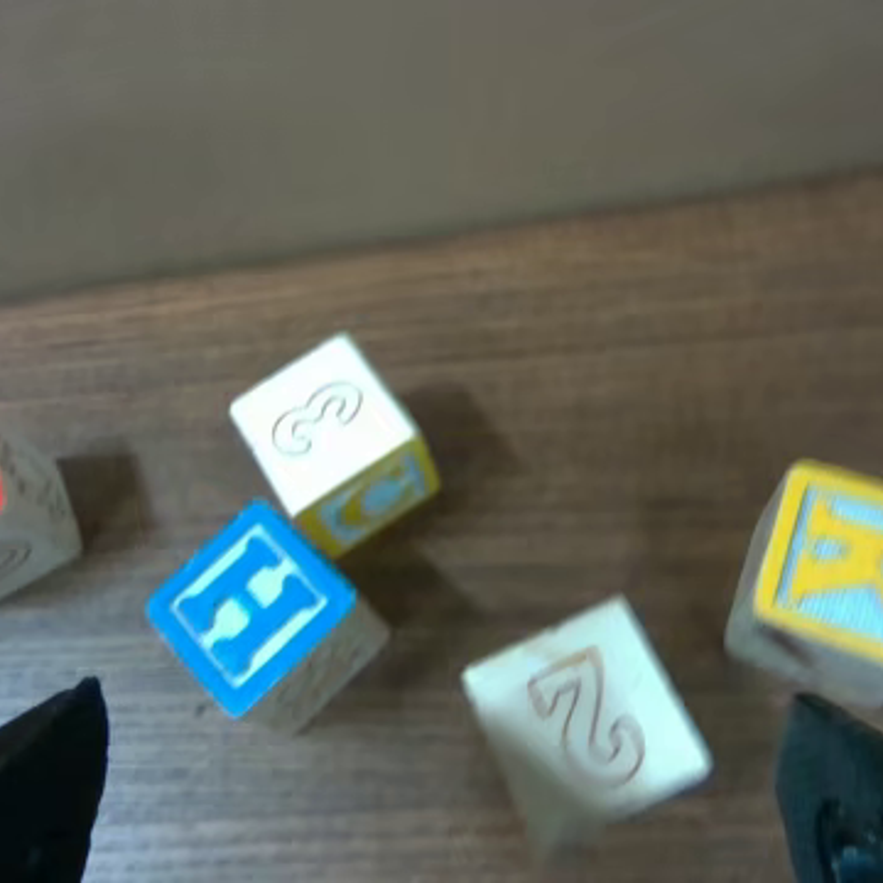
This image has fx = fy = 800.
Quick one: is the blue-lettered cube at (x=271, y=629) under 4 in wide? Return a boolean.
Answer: true
